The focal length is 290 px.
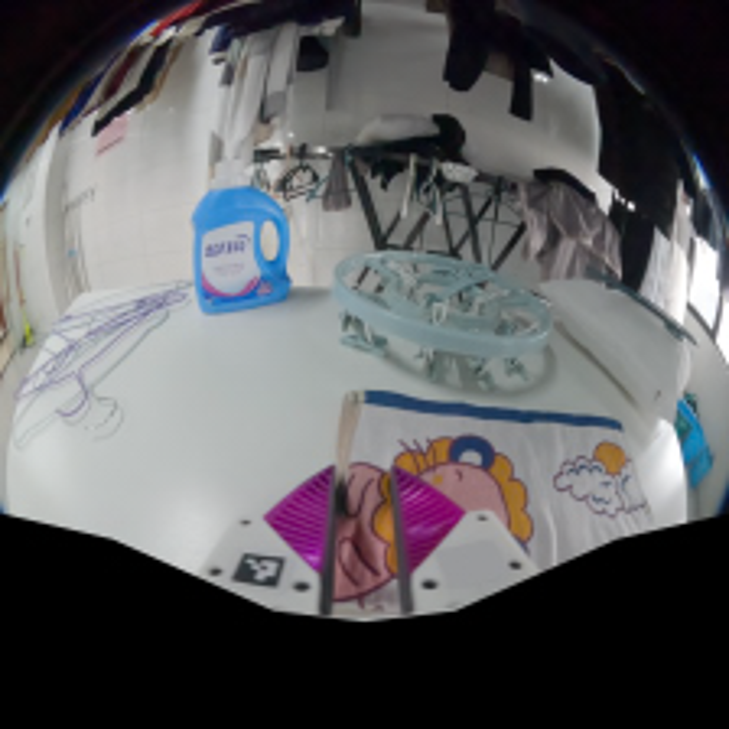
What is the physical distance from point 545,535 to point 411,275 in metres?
0.41

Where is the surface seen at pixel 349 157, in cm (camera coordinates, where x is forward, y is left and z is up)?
(82.2, 5.4, 73.5)

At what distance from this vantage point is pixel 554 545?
0.472ft

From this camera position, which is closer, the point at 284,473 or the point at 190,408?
the point at 284,473

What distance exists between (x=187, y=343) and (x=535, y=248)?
41.19 inches

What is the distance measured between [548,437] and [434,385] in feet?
0.45

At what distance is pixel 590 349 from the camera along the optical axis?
1.249 ft

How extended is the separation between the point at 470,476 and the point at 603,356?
35.8 centimetres

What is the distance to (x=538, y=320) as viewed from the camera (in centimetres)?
34.2

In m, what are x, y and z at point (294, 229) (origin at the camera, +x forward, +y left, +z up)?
(1.447, 0.396, 0.755)

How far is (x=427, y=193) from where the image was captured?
81.7 centimetres

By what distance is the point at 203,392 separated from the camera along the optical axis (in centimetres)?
25.8

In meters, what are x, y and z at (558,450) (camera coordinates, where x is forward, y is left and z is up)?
(0.223, -0.191, -0.086)

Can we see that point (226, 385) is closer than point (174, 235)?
Yes

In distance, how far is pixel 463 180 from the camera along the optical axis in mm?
778

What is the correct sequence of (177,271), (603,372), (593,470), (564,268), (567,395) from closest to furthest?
(593,470) → (567,395) → (603,372) → (564,268) → (177,271)

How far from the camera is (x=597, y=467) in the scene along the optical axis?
0.20 m

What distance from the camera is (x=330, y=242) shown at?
1499mm

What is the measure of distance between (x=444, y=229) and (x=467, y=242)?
140mm

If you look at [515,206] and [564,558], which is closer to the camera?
[564,558]

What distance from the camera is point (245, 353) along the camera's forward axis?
1.052 ft

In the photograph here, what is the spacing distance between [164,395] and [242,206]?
0.876ft

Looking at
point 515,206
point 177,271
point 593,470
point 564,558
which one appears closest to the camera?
point 564,558
